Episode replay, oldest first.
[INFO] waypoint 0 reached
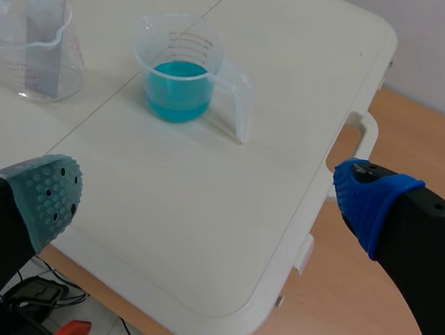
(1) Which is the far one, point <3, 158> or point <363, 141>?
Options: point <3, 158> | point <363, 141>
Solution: point <363, 141>
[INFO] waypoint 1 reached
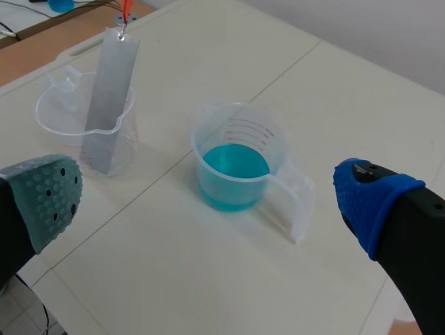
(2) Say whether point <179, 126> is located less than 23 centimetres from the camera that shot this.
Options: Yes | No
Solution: No
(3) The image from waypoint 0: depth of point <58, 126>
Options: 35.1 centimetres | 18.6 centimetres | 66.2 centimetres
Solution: 35.1 centimetres
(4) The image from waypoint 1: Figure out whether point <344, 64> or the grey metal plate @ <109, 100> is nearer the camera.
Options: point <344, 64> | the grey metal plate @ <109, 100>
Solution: the grey metal plate @ <109, 100>
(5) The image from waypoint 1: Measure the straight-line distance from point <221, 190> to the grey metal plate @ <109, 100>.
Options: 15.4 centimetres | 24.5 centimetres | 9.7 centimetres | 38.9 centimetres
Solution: 15.4 centimetres
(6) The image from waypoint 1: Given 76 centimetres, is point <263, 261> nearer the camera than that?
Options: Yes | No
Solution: Yes
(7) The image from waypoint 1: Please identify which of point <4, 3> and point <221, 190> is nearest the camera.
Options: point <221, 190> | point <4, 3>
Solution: point <221, 190>
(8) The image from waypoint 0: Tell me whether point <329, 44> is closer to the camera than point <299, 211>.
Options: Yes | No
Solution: No
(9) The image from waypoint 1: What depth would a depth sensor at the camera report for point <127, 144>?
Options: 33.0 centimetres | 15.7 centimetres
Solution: 33.0 centimetres
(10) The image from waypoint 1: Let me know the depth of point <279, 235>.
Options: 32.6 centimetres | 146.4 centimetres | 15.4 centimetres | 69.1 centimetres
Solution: 32.6 centimetres
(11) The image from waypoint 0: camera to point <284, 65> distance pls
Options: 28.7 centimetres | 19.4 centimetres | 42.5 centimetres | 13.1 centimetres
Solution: 42.5 centimetres
